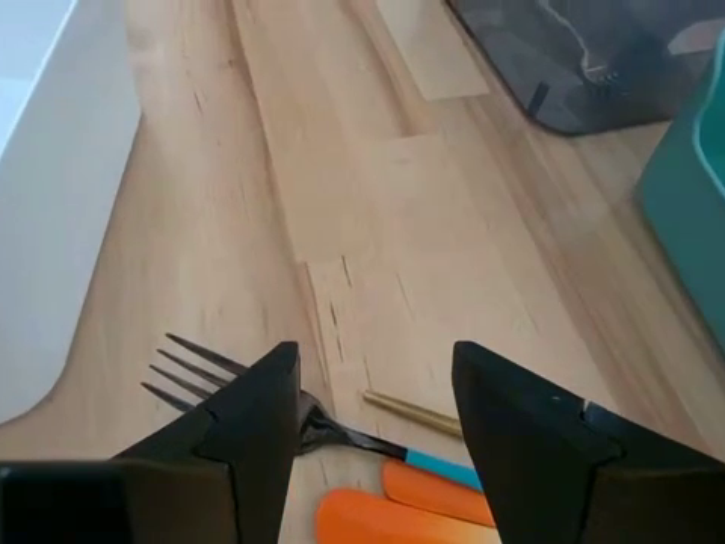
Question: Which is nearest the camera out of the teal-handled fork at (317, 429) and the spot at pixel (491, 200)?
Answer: the teal-handled fork at (317, 429)

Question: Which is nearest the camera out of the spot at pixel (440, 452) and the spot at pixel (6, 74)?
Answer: the spot at pixel (440, 452)

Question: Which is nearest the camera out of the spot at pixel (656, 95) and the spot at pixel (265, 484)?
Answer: the spot at pixel (265, 484)

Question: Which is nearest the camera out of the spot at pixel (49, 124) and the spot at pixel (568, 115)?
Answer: the spot at pixel (49, 124)

